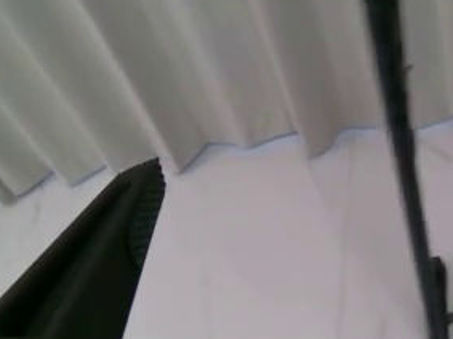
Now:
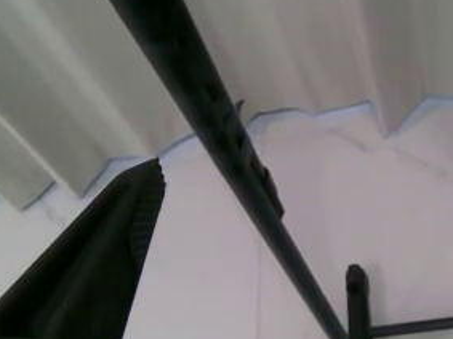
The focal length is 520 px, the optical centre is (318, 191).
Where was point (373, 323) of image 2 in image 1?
[450, 310]
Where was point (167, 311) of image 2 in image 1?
[255, 281]
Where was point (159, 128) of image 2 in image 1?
[258, 122]
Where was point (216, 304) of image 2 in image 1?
[302, 280]
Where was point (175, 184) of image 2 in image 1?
[267, 173]
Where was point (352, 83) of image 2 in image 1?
[442, 98]
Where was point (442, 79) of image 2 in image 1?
out of view
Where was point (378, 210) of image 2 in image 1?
out of view
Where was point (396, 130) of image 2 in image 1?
out of view
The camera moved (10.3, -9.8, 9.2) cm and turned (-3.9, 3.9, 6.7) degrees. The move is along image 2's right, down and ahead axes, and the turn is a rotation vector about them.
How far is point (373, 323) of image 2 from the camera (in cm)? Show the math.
Same point in image 1: (450, 310)
Lens distortion: small
Without the rotation = (450, 310) rotated by (3.9, -3.9, -6.7) degrees = (422, 258)
Parallax in y = 258 - 323 = -65 px
Pixels from centre = 258 - 191 = 67 px
Depth = (focal length * move down - pixels from centre * move ahead) / parallax = (520 * (-9.8) - 67 * 9.2) / (-65) = (-5096 - 616.4) / (-65) = -5712.4 / (-65) = 87.9 cm
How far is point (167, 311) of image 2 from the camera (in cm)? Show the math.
Same point in image 1: (255, 281)
Lens distortion: small
Without the rotation = (255, 281) rotated by (3.9, -3.9, -6.7) degrees = (229, 254)
Parallax in x = 229 - 167 = 62 px
Pixels from centre = 229 - 318 = -89 px
Depth = (focal length * move right - pixels from centre * move ahead) / parallax = (520 * 10.3 - (-89) * 9.2) / 62 = (5356 - (-818.8)) / 62 = 6174.8 / 62 = 99.6 cm
